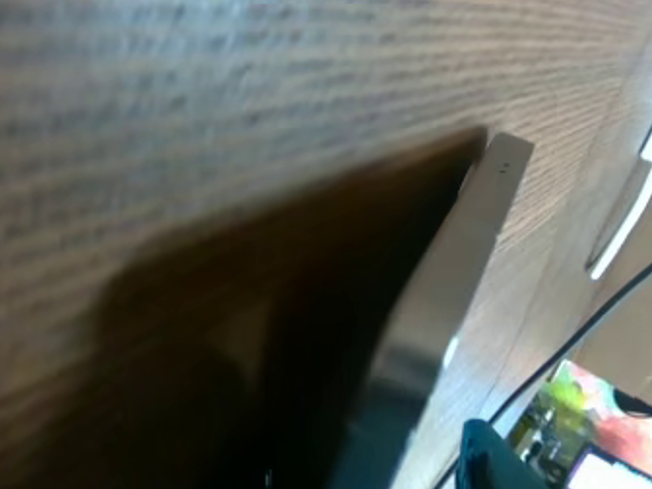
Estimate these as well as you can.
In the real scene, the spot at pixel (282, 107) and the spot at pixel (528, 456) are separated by 90.7 inches, point to point.
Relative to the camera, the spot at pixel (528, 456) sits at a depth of 83.6 inches.
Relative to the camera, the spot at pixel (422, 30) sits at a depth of 3.0 inches.
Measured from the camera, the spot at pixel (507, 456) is 3.1 inches away.
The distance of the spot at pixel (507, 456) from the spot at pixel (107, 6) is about 2.6 inches.
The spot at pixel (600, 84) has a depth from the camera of 6.7 inches.
